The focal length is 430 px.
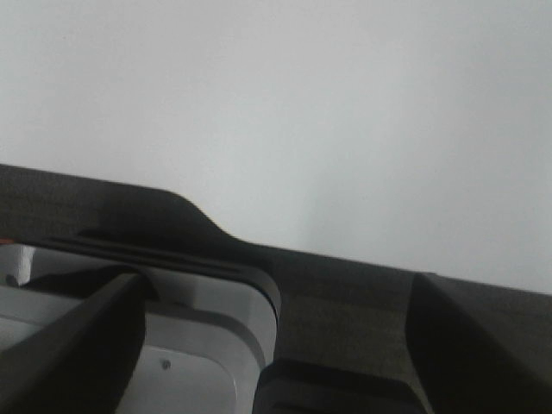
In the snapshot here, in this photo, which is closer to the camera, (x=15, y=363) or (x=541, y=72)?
(x=15, y=363)

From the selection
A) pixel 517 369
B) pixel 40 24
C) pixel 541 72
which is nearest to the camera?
pixel 517 369

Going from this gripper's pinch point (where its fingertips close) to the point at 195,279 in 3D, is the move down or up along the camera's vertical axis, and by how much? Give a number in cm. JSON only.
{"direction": "down", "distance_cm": 9.9}

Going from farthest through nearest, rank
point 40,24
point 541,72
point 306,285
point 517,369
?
point 306,285 > point 40,24 > point 541,72 > point 517,369

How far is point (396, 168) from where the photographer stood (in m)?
0.268

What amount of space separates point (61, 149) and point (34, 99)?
1.46 inches

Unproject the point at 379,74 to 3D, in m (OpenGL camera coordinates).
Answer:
(0.063, 0.072, -0.266)

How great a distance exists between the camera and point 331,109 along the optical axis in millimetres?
270

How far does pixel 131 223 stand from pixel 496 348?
976 millimetres

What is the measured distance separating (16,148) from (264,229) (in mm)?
174

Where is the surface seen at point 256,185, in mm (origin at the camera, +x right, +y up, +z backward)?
(-13, 4, -277)

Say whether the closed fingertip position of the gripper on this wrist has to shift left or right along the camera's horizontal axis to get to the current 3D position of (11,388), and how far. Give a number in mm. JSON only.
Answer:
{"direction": "left", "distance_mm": 40}

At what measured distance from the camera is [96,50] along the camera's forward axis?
0.281 m

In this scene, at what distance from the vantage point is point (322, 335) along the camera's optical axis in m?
0.949

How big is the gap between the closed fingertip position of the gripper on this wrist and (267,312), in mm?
539

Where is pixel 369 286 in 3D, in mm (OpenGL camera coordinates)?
(201, -204, -931)

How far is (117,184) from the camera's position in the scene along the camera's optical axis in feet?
0.949

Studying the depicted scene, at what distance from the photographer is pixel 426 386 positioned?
0.110 m

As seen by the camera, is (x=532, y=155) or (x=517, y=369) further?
(x=532, y=155)

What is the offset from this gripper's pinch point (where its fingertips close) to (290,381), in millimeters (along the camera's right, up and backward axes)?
(8, -75, -124)

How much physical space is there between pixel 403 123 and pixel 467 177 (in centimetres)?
5.0

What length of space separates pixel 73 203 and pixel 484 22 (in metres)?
0.960

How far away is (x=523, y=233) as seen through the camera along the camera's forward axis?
26.3cm

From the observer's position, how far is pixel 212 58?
275 millimetres

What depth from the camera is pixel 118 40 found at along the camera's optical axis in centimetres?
27.9

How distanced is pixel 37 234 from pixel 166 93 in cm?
90.3

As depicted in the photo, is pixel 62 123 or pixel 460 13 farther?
pixel 62 123
